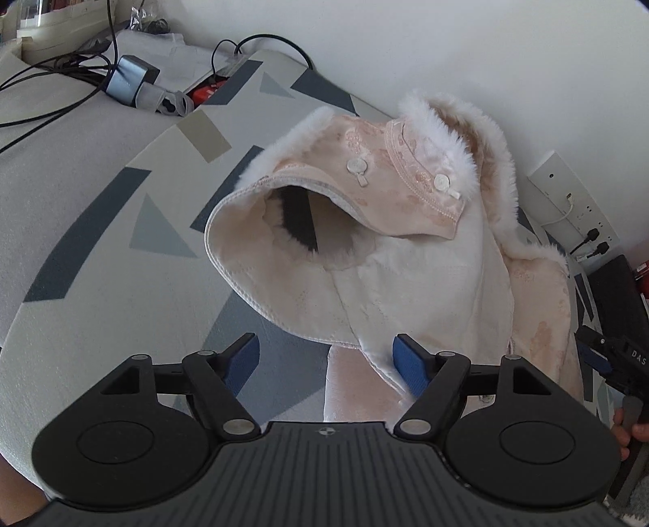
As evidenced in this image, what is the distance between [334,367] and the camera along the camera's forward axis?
7.91 inches

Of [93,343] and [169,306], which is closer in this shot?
[93,343]

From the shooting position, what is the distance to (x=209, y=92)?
33.2cm

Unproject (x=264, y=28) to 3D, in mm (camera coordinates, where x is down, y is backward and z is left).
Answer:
(-389, -374, 99)

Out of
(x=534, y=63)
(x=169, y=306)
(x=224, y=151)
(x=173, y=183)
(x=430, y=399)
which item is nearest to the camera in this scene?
(x=430, y=399)

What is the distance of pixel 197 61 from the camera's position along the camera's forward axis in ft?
1.119

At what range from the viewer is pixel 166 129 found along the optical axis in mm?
264

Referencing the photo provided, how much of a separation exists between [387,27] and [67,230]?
1.613 feet

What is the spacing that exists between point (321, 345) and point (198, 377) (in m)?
0.138

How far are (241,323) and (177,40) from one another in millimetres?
447

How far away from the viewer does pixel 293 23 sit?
36.6cm

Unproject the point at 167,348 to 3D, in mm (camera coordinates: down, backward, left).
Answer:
(50, -165, 98)

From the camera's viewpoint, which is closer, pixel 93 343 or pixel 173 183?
pixel 93 343

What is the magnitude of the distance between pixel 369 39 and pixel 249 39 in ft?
0.634

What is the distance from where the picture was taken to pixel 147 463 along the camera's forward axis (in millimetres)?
42

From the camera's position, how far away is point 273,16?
1.168ft

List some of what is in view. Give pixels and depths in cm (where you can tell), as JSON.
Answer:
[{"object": "pale pink padded vest", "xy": [422, 259]}, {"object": "grey adapter", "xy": [130, 82], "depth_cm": 25.7}]

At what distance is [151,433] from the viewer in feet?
0.167
